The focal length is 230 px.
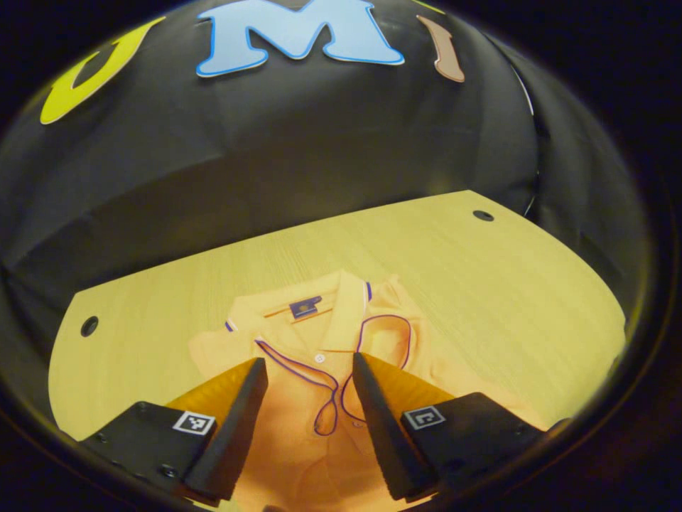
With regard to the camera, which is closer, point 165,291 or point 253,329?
point 253,329

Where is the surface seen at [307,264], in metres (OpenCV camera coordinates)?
(-0.052, 0.014, 0.346)

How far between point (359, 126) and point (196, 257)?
0.433 meters

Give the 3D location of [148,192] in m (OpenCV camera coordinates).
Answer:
(-0.333, -0.134, 0.281)

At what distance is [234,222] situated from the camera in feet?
1.288

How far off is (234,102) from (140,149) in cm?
19.2

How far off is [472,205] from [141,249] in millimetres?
796

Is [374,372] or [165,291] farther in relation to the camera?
[165,291]

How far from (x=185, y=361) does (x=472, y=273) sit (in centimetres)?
41.7

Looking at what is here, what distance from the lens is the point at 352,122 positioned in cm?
37.1

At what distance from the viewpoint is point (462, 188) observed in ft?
1.948

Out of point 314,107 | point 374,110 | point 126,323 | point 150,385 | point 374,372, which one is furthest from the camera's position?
point 374,110

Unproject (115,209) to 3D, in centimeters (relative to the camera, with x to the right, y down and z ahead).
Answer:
(-41.2, -10.6, 25.6)

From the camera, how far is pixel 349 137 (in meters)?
0.388

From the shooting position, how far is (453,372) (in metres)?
0.173

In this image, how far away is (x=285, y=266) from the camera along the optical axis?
1.132ft

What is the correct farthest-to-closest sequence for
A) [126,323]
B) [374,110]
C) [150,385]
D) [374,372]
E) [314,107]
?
[374,110], [314,107], [126,323], [150,385], [374,372]

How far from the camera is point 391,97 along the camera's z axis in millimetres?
359

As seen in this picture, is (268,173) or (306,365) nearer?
(306,365)

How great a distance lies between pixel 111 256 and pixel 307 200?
0.448m

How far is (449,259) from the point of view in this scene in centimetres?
34.4

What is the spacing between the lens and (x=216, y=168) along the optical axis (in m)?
0.322

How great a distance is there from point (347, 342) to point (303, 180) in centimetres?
33.2
